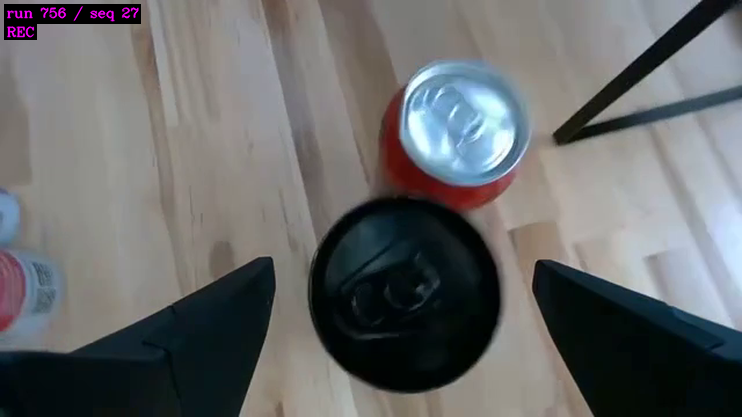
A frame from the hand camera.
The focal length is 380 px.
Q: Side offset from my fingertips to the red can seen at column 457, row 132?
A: Right 0.021 m
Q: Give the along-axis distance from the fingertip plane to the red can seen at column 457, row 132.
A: Around 0.056 m
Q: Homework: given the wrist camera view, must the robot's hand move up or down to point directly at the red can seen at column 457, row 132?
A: Up
